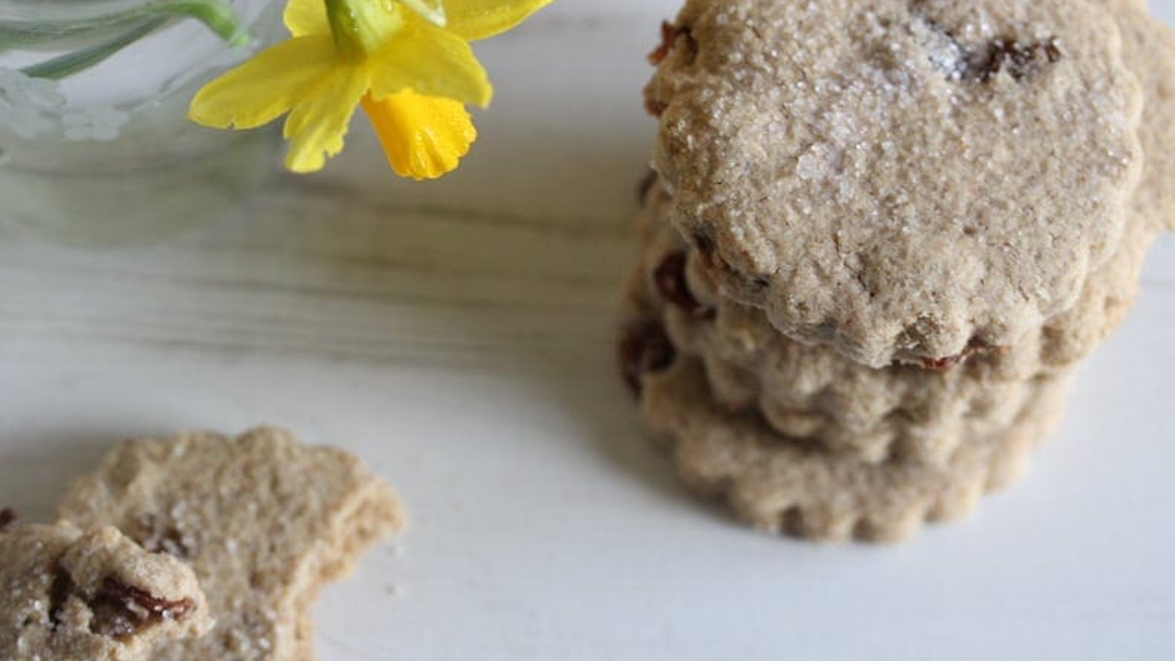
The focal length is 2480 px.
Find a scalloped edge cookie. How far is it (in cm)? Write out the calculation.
Position in the image: (898, 132)
Edge pixels: (663, 61), (1125, 203)
Size in pixels = sqrt((1125 - 663)^2 + (203 - 61)^2) = 483 px
Physical size: about 6.4 cm
Distance from the camera = focal length * physical size / size in pixels = 2480 * 6.4 / 483 = 32.9 cm
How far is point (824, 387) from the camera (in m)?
0.339
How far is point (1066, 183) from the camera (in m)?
0.325
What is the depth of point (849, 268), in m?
0.320
